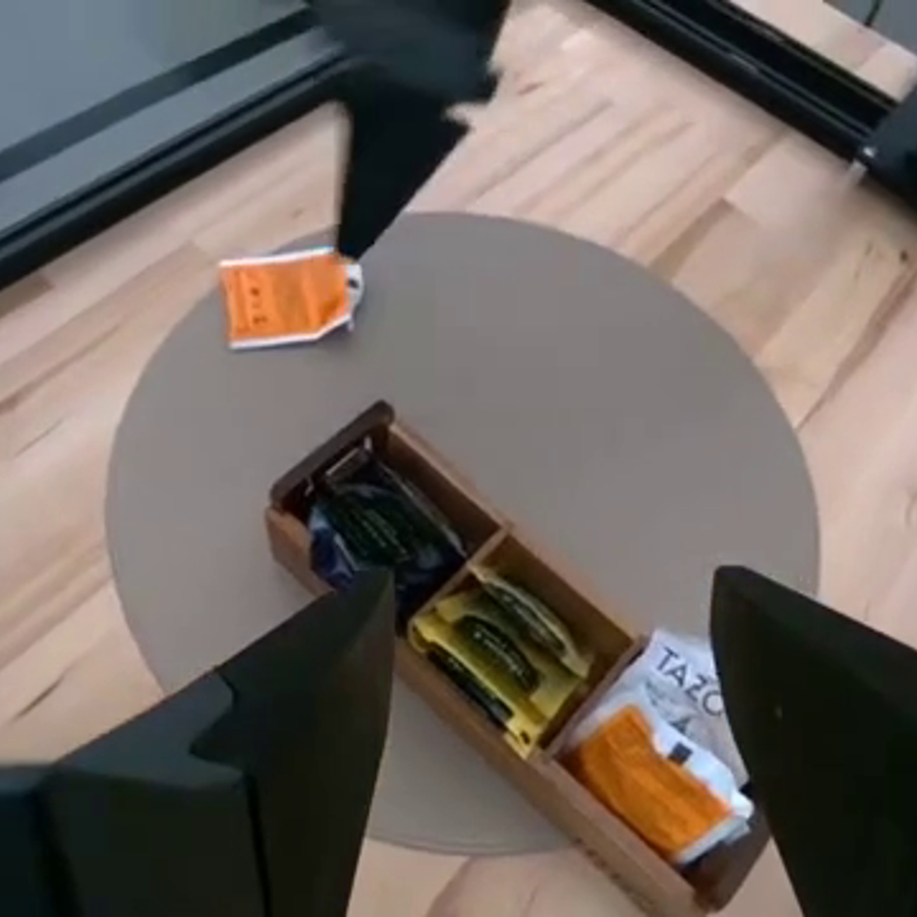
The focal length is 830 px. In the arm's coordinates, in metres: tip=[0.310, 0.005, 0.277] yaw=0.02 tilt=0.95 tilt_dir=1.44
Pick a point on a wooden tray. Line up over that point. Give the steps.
Wooden tray: at (495, 536)
Where the gripper would land: (371, 880)
Offset right in the picture ≈ 0.040 m
Offset up in the picture ≈ 0.134 m
Picture right, in the arm's axes = (cos(yaw), sin(yaw)) = (cos(0.02), sin(0.02)) = (1.000, 0.020)
Picture up, in the arm's axes = (-sin(yaw), cos(yaw)) = (-0.020, 1.000)
Move = offset right * picture right + offset up * picture up = 0.040 * (1.000, 0.020) + 0.134 * (-0.020, 1.000) = (0.037, 0.135) m
New position = tip + move = (0.310, 0.005) + (0.037, 0.135) = (0.347, 0.140) m
Distance to move = sqrt(0.037^2 + 0.135^2) = 0.140 m
Lined up before moving (within 0.02 m)? 0.140 >= 0.02, so no
